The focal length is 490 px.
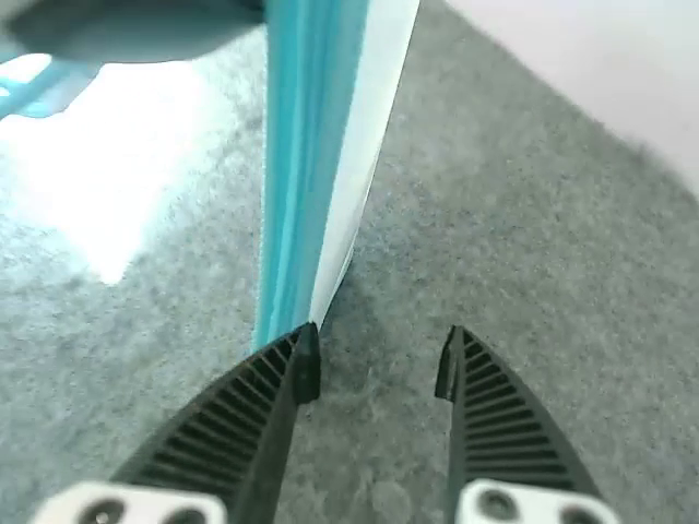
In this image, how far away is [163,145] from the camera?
13.29 inches

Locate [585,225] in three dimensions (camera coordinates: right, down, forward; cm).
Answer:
(16.0, -2.7, 35.2)

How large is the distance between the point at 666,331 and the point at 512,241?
0.112 m

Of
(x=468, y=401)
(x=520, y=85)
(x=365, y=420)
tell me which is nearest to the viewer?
(x=468, y=401)

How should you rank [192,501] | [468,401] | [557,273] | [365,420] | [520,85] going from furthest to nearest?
1. [520,85]
2. [557,273]
3. [365,420]
4. [468,401]
5. [192,501]

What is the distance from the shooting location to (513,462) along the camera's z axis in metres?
0.086

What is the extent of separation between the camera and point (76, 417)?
0.250m

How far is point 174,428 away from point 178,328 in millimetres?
198

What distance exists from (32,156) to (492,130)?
0.324 metres

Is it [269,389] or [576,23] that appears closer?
[269,389]

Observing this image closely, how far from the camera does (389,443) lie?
26.3cm

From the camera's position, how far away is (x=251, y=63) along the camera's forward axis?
386 mm

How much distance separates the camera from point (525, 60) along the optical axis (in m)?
0.412

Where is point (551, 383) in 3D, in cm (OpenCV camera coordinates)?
(11.2, 7.1, 29.2)

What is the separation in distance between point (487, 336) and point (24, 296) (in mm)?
268

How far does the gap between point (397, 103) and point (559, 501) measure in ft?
1.147

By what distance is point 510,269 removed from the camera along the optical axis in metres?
0.327

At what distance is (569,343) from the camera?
0.306 m

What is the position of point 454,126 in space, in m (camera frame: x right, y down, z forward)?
(0.073, -0.106, 0.383)

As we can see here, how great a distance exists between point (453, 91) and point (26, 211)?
31.5 centimetres

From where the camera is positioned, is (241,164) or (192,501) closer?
(192,501)

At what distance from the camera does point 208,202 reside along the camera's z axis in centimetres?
32.1

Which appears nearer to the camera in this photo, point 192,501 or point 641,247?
point 192,501
